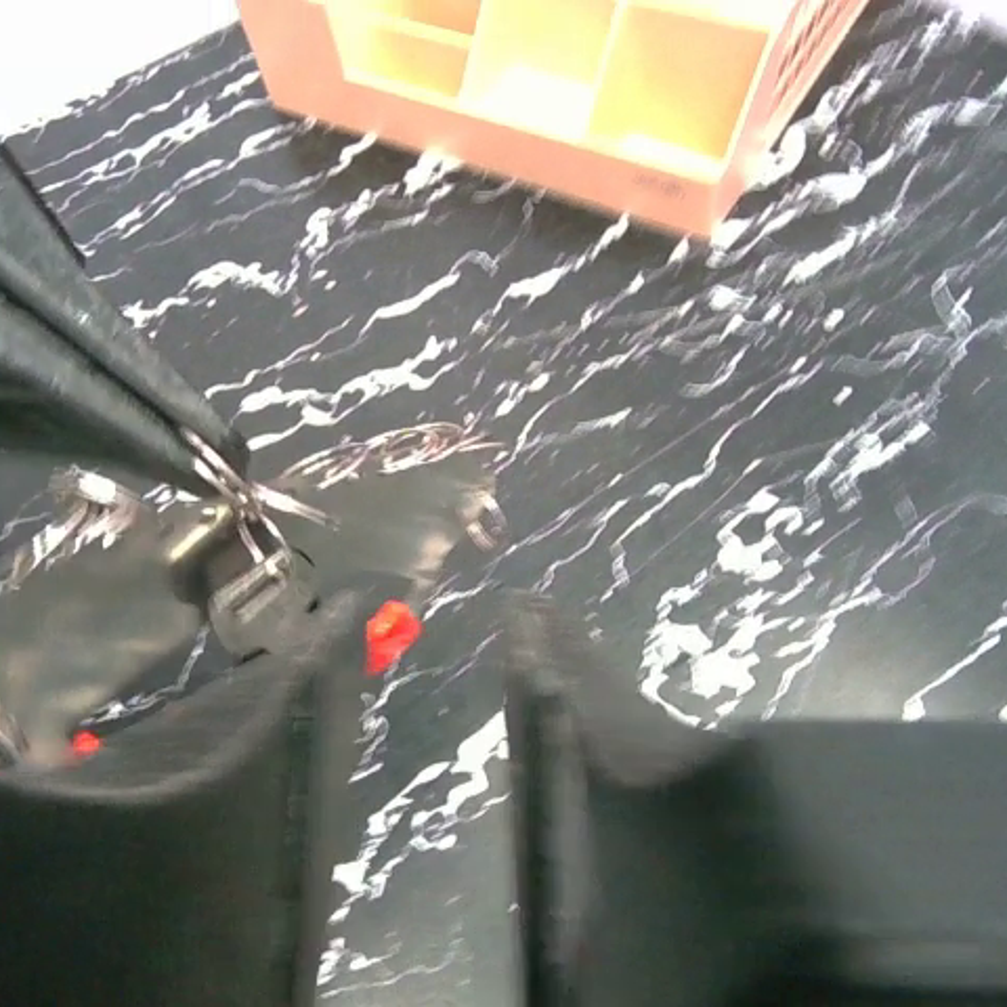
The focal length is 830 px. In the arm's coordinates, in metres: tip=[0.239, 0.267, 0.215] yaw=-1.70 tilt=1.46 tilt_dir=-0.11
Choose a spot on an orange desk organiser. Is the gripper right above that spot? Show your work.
Orange desk organiser: pixel (640, 110)
Going straight down, the gripper lands at: (518, 834)
Error right in the image ≈ 0.090 m
Error up in the image ≈ 0.377 m
Image right, in the arm's axes = (cos(yaw), sin(yaw)) = (cos(-1.70), sin(-1.70)) = (-0.129, -0.992)
Image up, in the arm's axes = (-sin(yaw), cos(yaw)) = (0.992, -0.129)
Move = error right · image right + error up · image up = 0.090 · (-0.129, -0.992) + 0.377 · (0.992, -0.129) = (0.362, -0.138) m
Goal = tip + move = (0.239, 0.267) + (0.362, -0.138) = (0.601, 0.129) m
Length of the move = √(0.362² + (-0.138)²) = 0.387 m
Lined up (within 0.02 m)? 0.387 ≥ 0.02, so no
